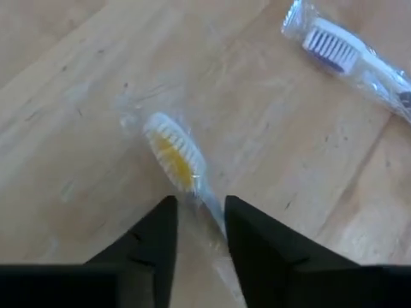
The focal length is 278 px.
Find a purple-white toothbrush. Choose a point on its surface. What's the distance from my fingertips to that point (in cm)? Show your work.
Where the fingertips would meet: pixel (198, 205), depth ~ 11.0 cm
Purple-white toothbrush: pixel (371, 66), depth ~ 14.1 cm
Forward = object depth - fingertip depth = 14.1 - 11.0 = 3.1 cm
Right of the fingertips ~ 9.3 cm
Down from the fingertips ~ -6.6 cm
Distance = sqrt(forward**2 + right**2 + down**2) = sqrt(3.1**2 + 9.3**2 + (-6.6)**2) = 11.8 cm
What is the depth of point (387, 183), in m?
0.144
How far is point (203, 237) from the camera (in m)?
0.108
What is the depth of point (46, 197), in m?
0.092
